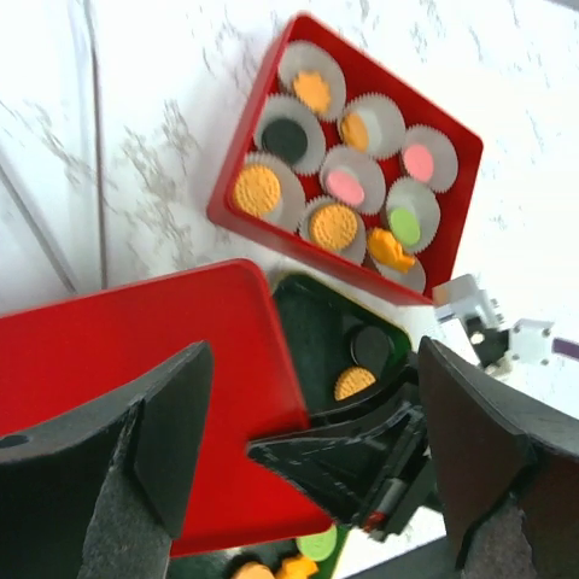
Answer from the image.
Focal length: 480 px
Prompt: Pulled directly away from the camera, would the lid at (x=4, y=374) lead the way ahead of the orange cookie at (x=333, y=222)?
Response: No.

Prompt: A tool is carried from the lid at (x=4, y=374) straight over to the orange cookie at (x=333, y=222). Does it head right or left in the picture?
Response: Right.

Prompt: Ranking the objects by how close they appear to the image's bottom edge, closest first, does the lid at (x=4, y=374) rank above the orange cookie at (x=333, y=222)?
Response: Yes.

Prompt: With pixel columns counted from the left edge, is the centre column minus the lid at (x=4, y=374)'s column negative or positive?
Response: Positive.

